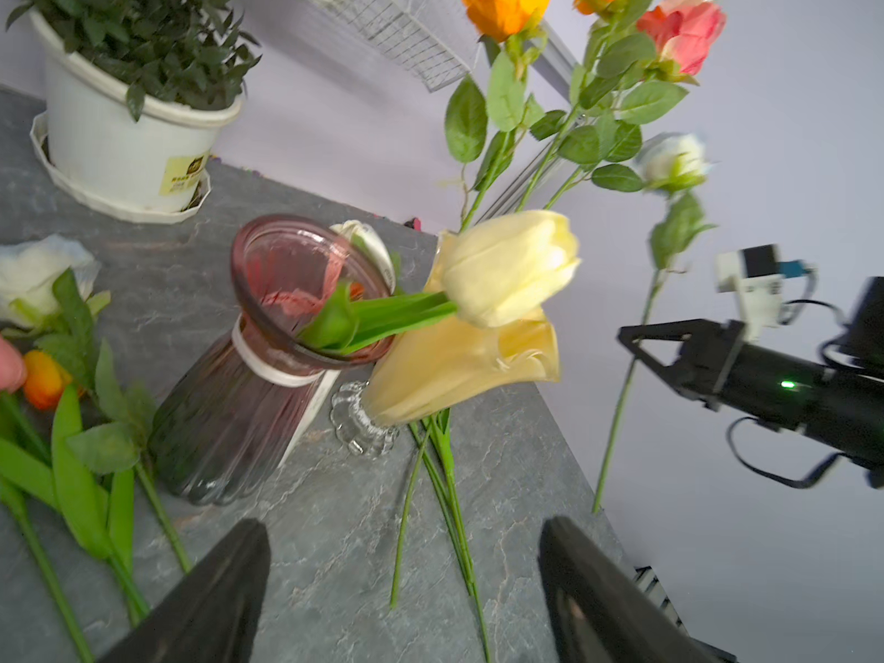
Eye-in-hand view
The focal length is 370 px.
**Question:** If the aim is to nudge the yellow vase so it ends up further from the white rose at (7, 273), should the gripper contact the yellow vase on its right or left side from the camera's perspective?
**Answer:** Left.

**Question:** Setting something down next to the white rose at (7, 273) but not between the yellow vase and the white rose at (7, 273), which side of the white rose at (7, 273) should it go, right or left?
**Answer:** Left.

